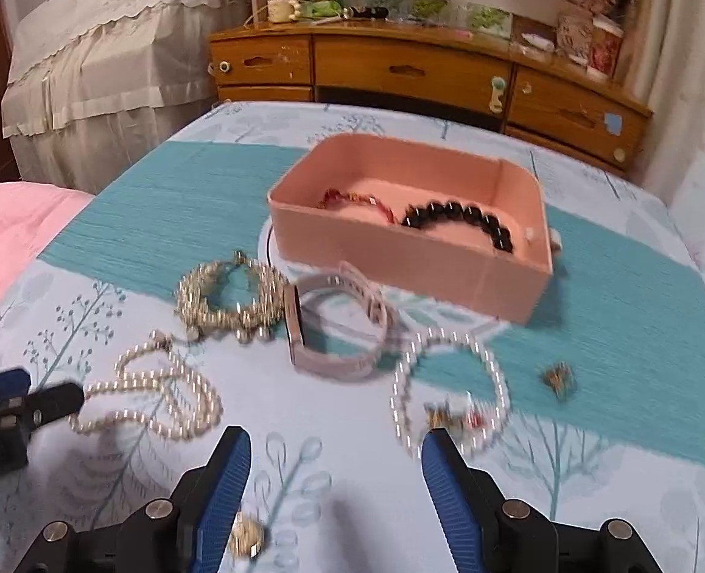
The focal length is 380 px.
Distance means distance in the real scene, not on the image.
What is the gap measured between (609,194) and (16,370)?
579 millimetres

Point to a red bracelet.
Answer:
(349, 198)

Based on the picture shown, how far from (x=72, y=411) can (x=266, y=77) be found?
3.415ft

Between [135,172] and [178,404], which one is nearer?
[178,404]

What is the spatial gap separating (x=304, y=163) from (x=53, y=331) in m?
0.228

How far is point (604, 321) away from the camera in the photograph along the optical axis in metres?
0.226

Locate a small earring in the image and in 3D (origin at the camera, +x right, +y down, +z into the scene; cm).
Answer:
(559, 381), at (11.6, 4.8, 18.0)

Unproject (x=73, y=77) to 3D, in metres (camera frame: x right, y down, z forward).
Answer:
(-1.030, -0.867, 0.966)

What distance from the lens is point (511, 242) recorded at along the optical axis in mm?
276

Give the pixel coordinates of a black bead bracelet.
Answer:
[458, 212]

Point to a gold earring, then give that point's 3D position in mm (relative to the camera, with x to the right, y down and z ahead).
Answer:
[249, 536], at (-45, 108, 132)

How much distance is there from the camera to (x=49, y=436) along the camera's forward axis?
15.6 cm

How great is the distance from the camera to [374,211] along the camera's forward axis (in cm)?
29.5

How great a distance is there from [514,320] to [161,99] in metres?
1.187

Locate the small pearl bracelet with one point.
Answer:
[452,389]

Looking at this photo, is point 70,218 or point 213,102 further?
point 213,102

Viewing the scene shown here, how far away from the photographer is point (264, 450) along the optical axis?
0.534 ft

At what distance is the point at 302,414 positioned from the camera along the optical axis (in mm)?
177

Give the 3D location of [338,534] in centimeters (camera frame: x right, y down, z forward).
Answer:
(-0.5, 10.7, 13.6)

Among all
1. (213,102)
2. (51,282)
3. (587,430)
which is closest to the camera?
(587,430)

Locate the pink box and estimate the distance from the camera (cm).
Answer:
(379, 244), 21.7 cm

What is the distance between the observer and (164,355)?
200 mm

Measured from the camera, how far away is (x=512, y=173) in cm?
27.6
